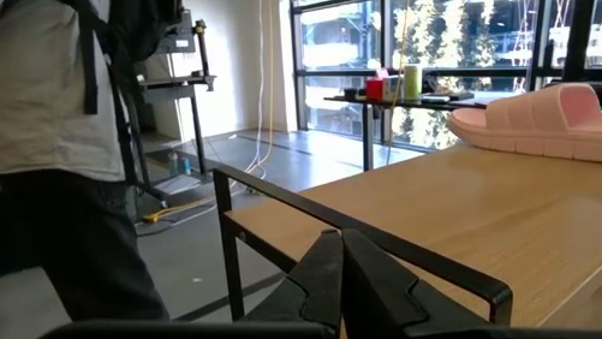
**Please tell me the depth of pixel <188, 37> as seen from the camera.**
About 276.8 cm.

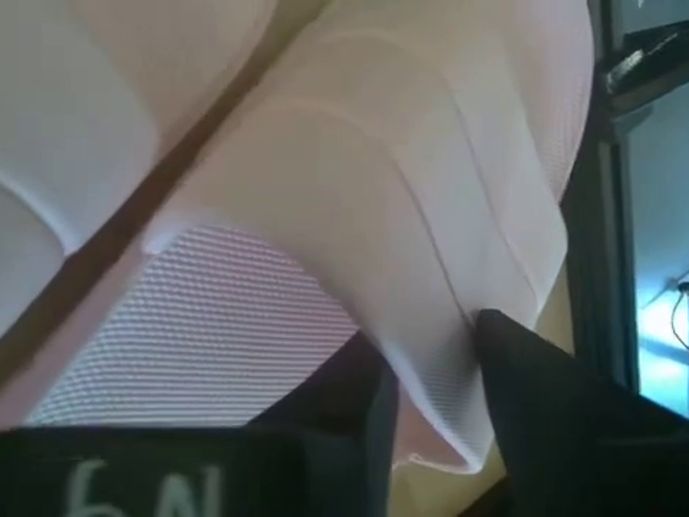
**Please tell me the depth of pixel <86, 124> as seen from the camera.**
About 10.0 cm.

